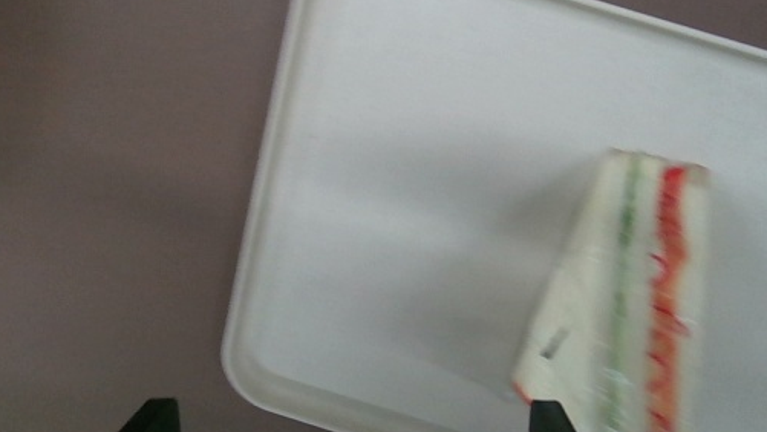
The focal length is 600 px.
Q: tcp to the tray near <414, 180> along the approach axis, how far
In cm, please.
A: Approximately 15.7 cm.
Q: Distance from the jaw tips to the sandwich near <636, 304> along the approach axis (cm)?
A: About 8.4 cm.
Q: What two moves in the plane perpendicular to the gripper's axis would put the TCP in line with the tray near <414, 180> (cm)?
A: Shift 1.8 cm to the right and 4.7 cm up.
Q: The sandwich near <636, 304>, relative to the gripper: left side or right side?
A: The answer is right.
